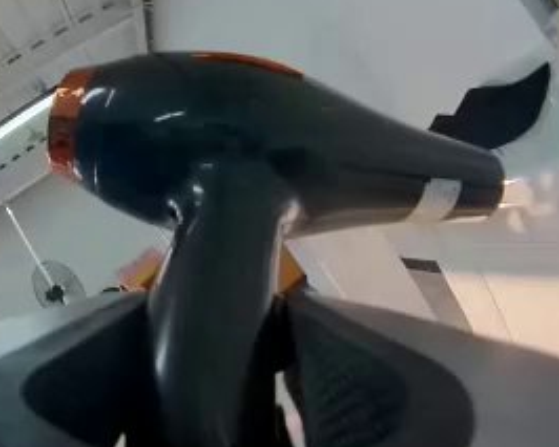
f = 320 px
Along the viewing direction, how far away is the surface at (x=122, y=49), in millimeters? Its depth is about 2777 mm.
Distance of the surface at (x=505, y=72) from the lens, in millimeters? I'd estimate 694 mm.
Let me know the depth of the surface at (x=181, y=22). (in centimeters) It's 197.8 cm away.
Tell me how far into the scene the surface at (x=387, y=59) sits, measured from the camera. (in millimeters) Maybe 975 mm.
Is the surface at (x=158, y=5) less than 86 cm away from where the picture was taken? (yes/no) No
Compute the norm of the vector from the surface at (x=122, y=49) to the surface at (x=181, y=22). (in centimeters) 129.5 cm or so.
